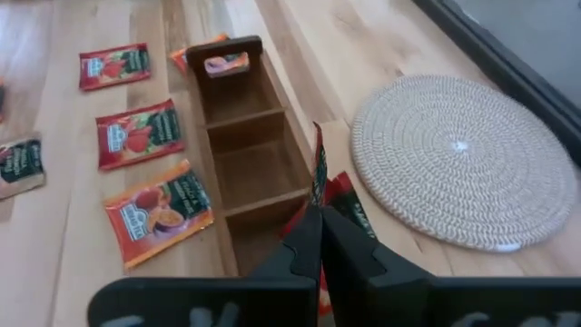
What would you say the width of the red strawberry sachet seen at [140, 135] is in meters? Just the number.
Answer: 0.073
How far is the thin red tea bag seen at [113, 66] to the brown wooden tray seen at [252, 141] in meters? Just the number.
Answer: 0.210
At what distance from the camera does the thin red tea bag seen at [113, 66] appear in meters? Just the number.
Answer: 0.338
